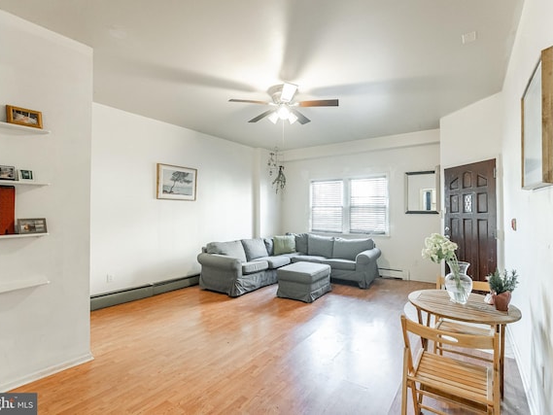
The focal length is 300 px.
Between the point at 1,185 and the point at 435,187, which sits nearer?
the point at 1,185

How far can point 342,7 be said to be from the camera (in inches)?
86.2

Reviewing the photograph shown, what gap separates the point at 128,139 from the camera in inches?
181

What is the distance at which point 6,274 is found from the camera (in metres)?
2.30

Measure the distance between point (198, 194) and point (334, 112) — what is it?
292 cm

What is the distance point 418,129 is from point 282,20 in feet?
13.1

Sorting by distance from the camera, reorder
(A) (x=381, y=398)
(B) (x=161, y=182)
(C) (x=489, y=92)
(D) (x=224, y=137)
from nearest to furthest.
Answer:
(A) (x=381, y=398) → (C) (x=489, y=92) → (B) (x=161, y=182) → (D) (x=224, y=137)

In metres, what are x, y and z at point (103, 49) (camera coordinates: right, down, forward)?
(-1.63, -1.49, 2.80)

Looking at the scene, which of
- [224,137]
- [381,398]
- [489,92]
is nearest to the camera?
[381,398]

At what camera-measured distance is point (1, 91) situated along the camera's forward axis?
7.56 ft

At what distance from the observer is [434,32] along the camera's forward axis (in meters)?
2.49

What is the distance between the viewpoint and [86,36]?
8.57ft

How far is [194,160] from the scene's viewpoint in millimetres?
5610

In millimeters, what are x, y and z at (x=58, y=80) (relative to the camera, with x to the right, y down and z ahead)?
(-1889, -1105, 2594)

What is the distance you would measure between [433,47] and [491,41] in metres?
0.47

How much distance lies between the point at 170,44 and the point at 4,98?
53.8 inches

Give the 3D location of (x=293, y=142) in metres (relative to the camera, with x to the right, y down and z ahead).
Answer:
(0.38, -1.42, 6.44)

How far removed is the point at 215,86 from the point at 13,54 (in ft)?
5.97

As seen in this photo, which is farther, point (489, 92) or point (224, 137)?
point (224, 137)

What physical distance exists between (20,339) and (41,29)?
2531mm

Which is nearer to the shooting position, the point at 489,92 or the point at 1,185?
the point at 1,185

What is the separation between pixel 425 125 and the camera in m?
5.17

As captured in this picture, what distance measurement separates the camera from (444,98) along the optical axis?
13.0ft
